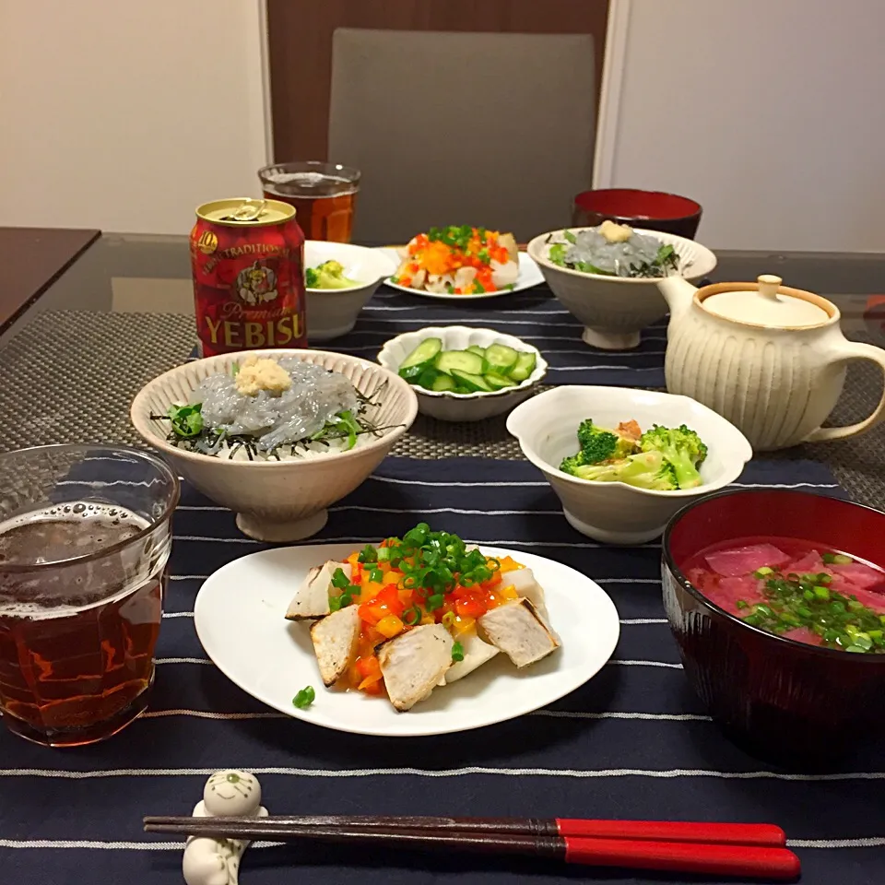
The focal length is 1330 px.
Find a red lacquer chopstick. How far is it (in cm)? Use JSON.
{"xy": [509, 844], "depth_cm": 49.9}
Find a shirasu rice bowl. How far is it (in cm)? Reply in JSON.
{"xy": [272, 413], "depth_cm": 65.5}
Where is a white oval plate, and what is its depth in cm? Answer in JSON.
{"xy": [448, 710], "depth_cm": 54.3}
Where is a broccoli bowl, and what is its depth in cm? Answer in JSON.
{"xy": [627, 456], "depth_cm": 67.0}
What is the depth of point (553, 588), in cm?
60.9
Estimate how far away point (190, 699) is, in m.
0.562
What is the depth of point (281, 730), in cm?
54.8
